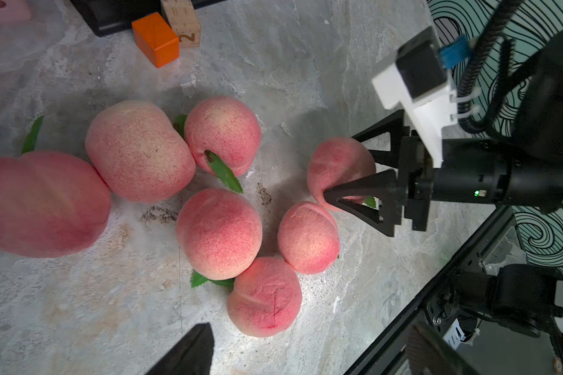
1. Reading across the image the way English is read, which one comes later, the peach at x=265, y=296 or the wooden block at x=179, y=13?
The peach.
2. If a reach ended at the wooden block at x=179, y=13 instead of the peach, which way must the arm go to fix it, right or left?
Right.
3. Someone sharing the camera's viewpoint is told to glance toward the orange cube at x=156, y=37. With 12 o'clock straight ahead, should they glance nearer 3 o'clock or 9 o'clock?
9 o'clock.
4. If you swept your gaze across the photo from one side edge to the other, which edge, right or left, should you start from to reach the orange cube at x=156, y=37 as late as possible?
Right.
